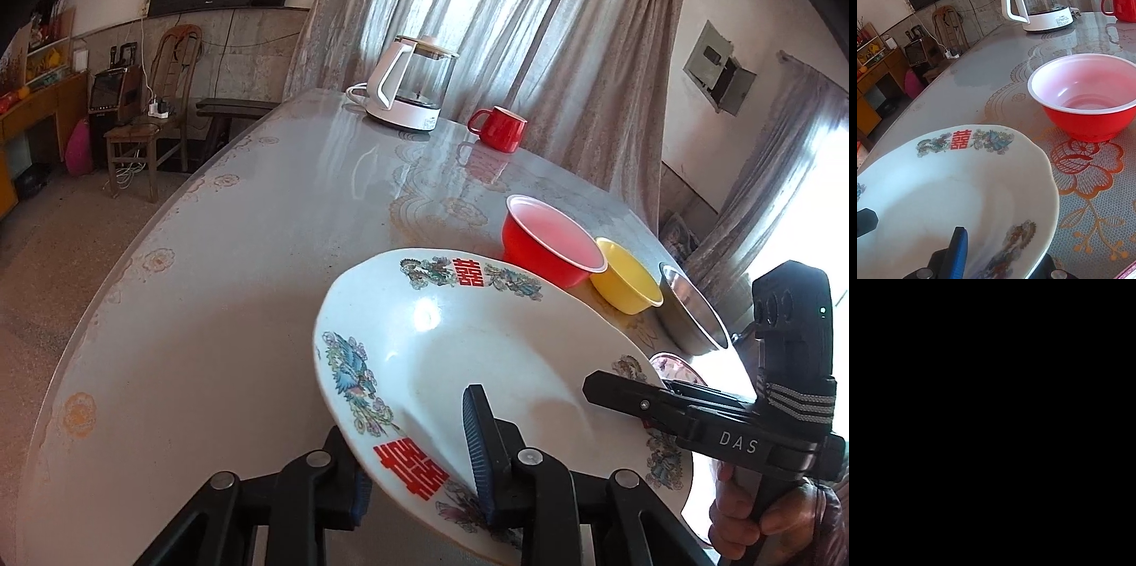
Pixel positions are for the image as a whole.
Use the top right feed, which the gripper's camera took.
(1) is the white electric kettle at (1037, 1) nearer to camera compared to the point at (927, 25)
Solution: yes
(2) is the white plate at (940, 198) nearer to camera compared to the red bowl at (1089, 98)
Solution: yes
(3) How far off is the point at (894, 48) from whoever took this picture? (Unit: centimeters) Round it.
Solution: Roughly 253 cm from the viewpoint.
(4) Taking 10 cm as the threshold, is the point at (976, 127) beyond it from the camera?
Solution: yes
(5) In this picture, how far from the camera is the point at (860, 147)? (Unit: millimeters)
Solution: Estimated at 1994 mm.
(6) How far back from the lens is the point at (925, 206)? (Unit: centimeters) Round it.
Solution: The point at (925, 206) sits about 17 cm away.
